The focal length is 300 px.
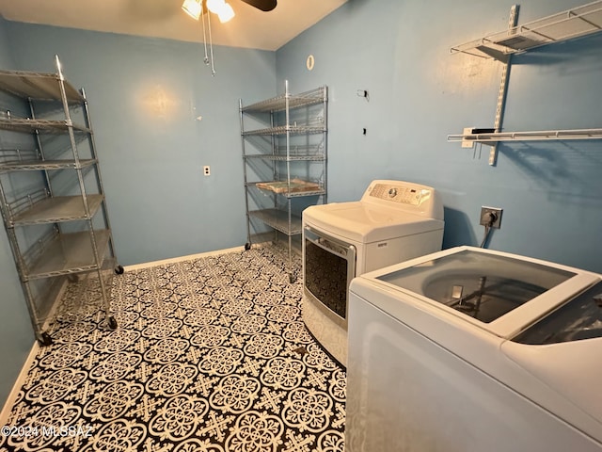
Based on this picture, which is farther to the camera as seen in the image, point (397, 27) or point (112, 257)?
point (112, 257)

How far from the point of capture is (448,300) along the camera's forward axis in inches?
35.5

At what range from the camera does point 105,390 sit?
1689mm

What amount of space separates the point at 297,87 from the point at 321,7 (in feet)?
2.85

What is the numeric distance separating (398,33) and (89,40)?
9.02 feet

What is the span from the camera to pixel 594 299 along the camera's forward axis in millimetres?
841

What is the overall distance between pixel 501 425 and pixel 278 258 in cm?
300

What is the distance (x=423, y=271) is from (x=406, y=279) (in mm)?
118

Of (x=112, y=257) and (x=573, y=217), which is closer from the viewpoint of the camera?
(x=573, y=217)

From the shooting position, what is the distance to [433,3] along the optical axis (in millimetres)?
1746

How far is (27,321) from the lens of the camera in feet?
6.54

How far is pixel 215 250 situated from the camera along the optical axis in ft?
12.3

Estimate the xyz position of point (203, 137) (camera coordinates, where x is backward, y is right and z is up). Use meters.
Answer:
(-3.40, -1.11, 1.01)

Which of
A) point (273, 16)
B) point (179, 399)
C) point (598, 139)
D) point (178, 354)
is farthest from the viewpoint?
point (273, 16)

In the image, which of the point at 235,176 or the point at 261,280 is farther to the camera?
the point at 235,176

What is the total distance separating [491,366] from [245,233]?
344 centimetres

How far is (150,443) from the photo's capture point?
1385mm

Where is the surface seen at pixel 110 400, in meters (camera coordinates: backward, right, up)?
(-1.62, -1.04, -0.95)

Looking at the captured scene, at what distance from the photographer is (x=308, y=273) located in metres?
2.01

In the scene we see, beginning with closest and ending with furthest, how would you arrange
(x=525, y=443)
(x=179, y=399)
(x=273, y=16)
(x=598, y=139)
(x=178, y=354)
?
1. (x=525, y=443)
2. (x=598, y=139)
3. (x=179, y=399)
4. (x=178, y=354)
5. (x=273, y=16)

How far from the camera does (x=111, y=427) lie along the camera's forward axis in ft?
4.82

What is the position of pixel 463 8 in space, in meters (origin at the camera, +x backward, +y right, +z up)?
(-1.59, 0.87, 1.16)

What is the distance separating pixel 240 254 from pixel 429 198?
2523 mm
